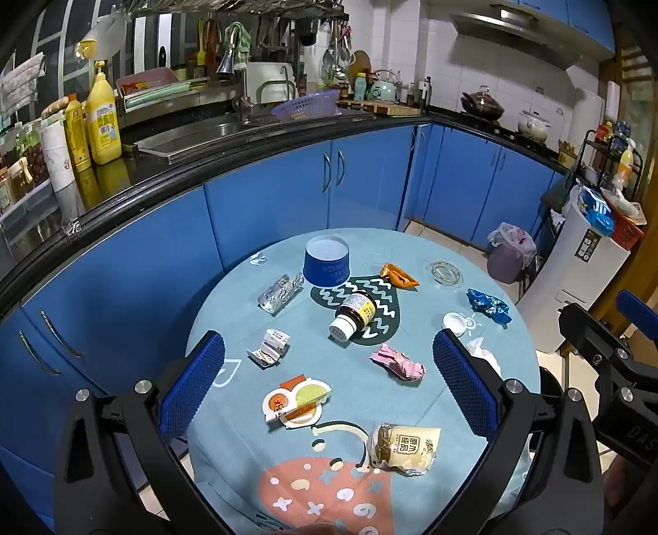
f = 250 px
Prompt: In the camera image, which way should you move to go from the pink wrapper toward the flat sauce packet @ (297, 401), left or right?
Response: left

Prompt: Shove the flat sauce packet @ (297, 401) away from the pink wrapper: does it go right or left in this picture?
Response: left

